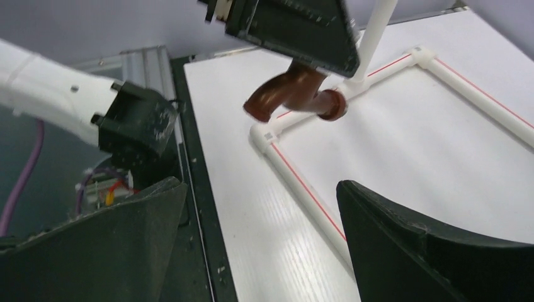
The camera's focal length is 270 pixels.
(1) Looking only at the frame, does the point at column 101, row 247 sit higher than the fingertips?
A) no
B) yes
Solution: A
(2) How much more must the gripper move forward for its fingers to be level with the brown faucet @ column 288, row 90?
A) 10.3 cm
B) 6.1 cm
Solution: B
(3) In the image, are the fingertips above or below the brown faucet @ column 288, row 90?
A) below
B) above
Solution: A
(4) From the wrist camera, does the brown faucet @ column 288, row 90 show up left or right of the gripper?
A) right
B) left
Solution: A
